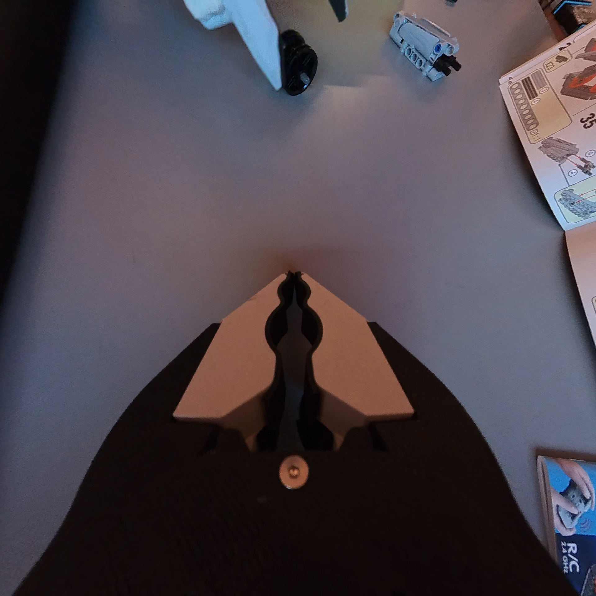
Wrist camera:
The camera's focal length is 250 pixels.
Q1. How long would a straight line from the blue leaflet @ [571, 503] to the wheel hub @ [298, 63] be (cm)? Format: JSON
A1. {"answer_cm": 32.8}

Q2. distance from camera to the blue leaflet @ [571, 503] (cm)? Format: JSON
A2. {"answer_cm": 14.5}

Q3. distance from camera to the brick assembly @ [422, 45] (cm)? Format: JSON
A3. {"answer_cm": 22.7}

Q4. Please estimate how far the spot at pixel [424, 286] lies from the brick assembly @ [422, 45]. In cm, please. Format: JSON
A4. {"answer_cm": 23.0}

